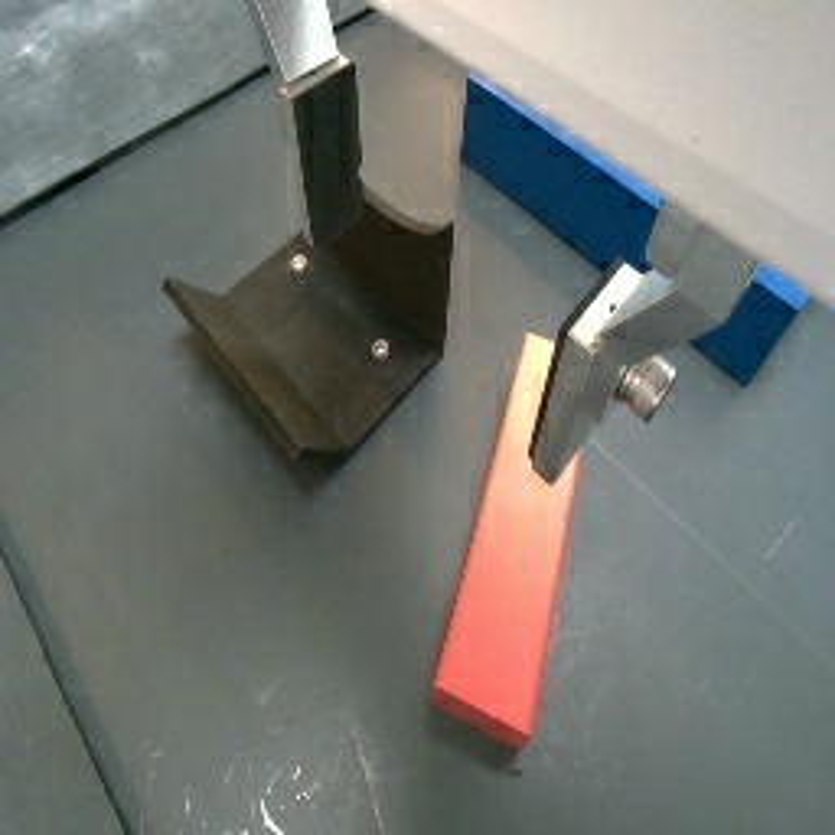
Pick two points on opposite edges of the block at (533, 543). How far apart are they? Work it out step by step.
Actual size ≈ 4.1 cm
Edge pixels: (475, 531), (567, 551)
Apparent size = √((567 − 475)² + (551 − 531)²) = 94 px
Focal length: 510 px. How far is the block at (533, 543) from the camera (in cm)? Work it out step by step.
Distance = focal length × actual size ÷ apparent size = 510 × 4.1 ÷ 94 = 22.2 cm
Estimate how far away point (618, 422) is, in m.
0.286
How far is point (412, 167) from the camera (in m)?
0.384
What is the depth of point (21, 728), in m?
0.198
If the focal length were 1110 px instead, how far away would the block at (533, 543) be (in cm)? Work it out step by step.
Distance = focal length × actual size ÷ apparent size = 1110 × 4.1 ÷ 94 = 48.4 cm
